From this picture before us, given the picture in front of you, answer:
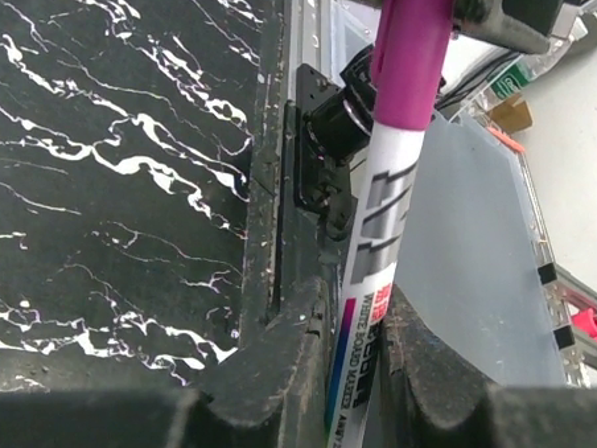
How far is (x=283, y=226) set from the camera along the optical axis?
514mm

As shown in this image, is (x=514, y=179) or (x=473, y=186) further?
(x=514, y=179)

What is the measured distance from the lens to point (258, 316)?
1.478 feet

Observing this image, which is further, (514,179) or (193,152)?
(514,179)

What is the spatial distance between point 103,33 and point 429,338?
1.474ft

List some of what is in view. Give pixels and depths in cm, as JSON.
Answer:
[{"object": "white pen", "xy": [377, 224], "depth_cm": 10.3}]

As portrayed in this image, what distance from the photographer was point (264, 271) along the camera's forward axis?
47.7 cm

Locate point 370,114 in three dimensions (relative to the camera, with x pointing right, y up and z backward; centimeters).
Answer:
(6.9, 10.3, -53.4)

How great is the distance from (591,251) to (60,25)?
248.4 cm

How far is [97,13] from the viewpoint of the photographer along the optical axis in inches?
18.78

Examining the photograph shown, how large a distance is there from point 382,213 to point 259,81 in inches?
20.04

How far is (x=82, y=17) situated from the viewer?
0.46 metres

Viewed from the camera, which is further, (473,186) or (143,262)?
(473,186)

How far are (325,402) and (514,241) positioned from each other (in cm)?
80.9

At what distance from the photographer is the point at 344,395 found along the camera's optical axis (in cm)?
11.3

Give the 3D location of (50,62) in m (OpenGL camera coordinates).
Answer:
(-0.175, 0.115, -0.424)

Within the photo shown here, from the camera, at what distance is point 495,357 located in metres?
0.66

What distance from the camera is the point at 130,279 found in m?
0.39
